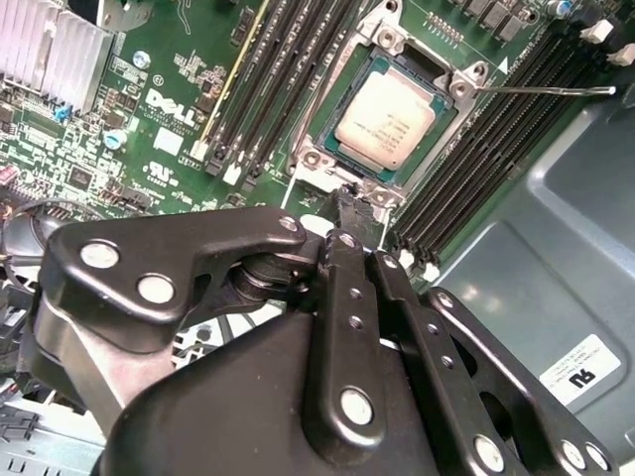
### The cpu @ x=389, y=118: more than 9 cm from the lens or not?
yes

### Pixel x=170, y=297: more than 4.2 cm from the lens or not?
yes

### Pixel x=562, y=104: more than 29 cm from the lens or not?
no

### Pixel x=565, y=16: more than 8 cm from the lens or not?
yes

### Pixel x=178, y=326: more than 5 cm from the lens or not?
yes

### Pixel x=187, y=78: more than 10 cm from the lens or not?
yes

